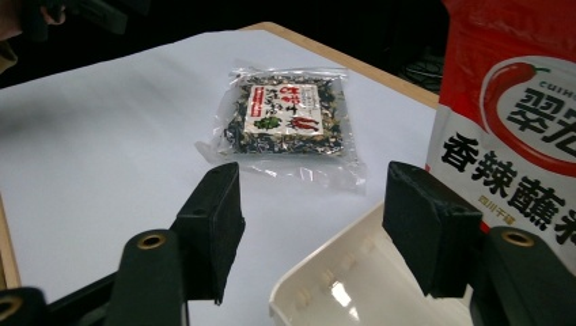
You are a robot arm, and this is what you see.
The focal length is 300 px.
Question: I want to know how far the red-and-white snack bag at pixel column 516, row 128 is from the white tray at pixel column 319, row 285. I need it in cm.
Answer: 17.4

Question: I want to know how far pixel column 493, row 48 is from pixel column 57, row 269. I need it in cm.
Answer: 37.1

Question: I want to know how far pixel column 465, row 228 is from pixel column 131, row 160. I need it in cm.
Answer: 36.8

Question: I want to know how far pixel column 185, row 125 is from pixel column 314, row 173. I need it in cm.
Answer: 19.3

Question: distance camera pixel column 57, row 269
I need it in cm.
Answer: 25.9

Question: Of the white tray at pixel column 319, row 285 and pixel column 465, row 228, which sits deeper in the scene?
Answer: white tray at pixel column 319, row 285

